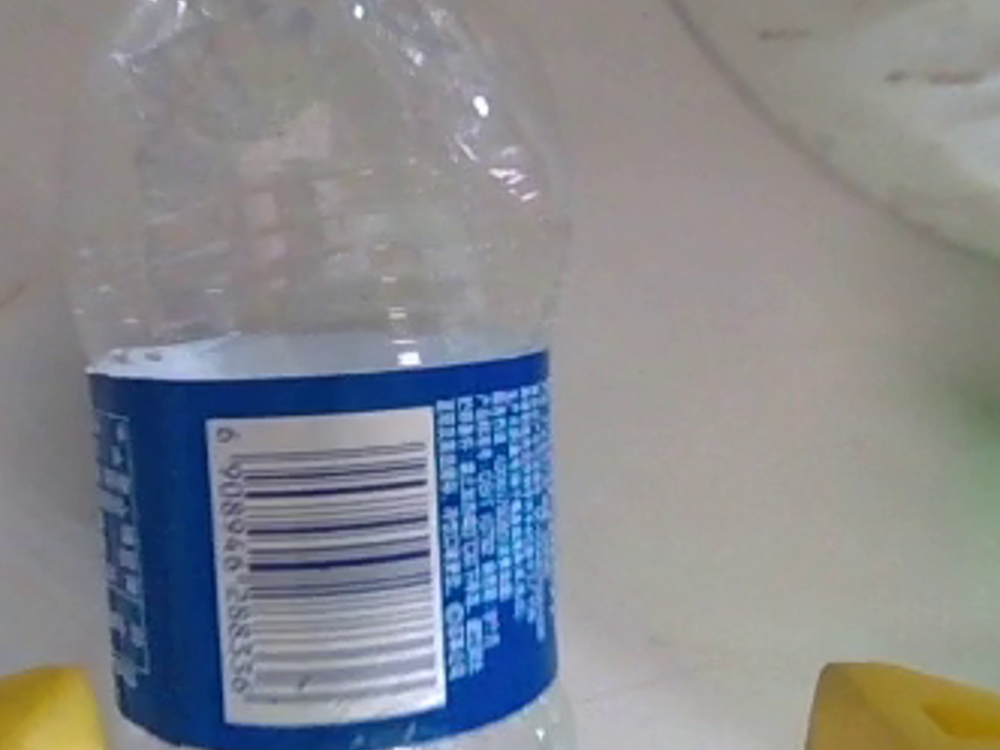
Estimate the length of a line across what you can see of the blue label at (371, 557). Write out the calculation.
True size ≈ 5.1 cm
Edge pixels: (109, 570), (548, 549)
Size in pixels = √((548 − 109)² + (570 − 549)²) = 440 px
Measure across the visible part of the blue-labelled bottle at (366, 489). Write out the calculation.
True size ≈ 5.2 cm
Edge pixels: (102, 507), (550, 477)
Size in pixels = √((550 − 102)² + (507 − 477)²) = 449 px
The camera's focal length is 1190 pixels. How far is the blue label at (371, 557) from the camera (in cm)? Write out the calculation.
Depth = focal length × true size ÷ size in pixels = 1190 × 5.1 ÷ 440 = 13.8 cm
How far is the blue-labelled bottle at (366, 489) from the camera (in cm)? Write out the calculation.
Depth = focal length × true size ÷ size in pixels = 1190 × 5.2 ÷ 449 = 13.8 cm
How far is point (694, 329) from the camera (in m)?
0.199
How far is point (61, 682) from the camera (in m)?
0.088
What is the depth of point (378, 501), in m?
0.128
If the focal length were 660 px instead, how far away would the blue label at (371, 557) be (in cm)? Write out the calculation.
Depth = focal length × true size ÷ size in pixels = 660 × 5.1 ÷ 440 = 7.6 cm
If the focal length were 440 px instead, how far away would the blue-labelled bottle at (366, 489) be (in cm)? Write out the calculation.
Depth = focal length × true size ÷ size in pixels = 440 × 5.2 ÷ 449 = 5.1 cm
